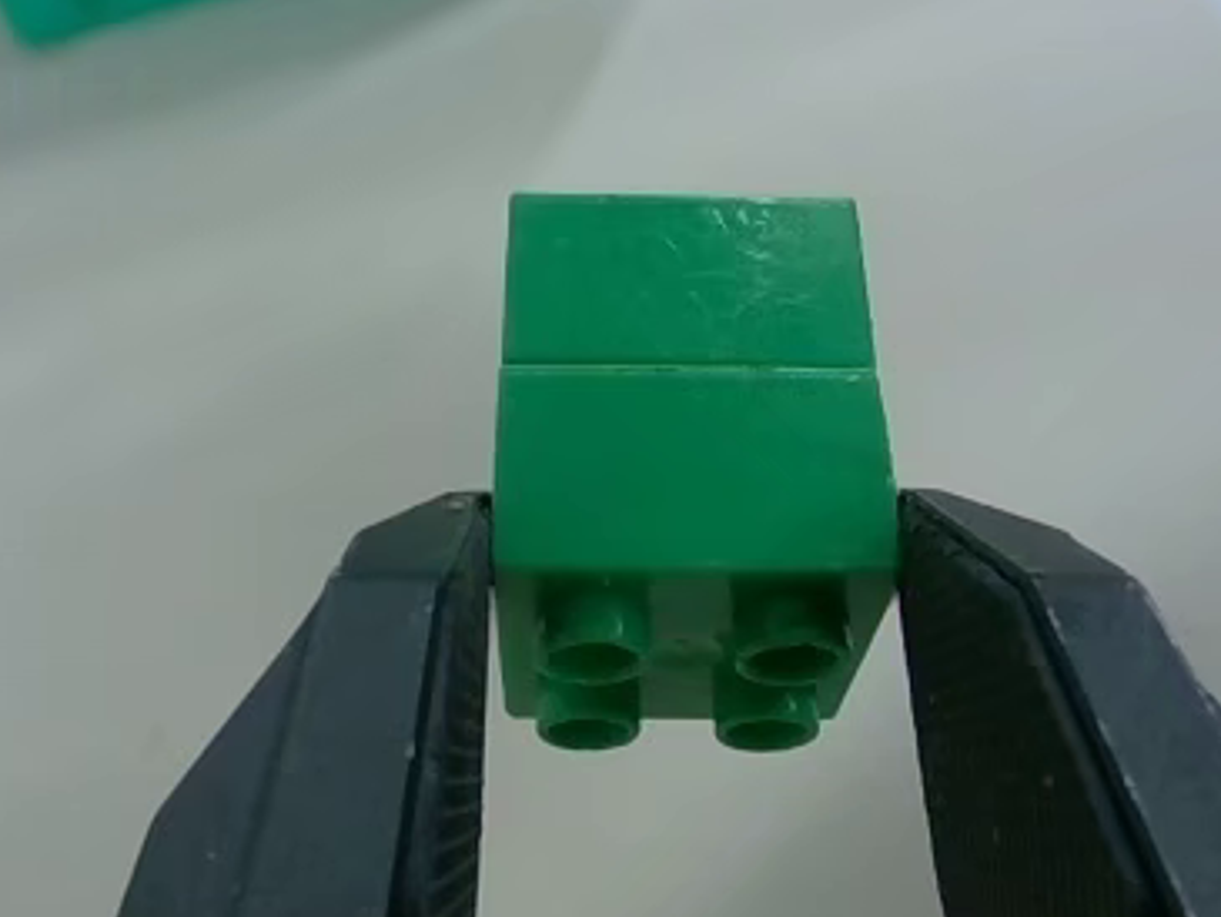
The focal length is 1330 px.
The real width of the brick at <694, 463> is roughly 3 centimetres.
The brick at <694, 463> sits 10 centimetres from the camera.
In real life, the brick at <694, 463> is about 4 centimetres long.
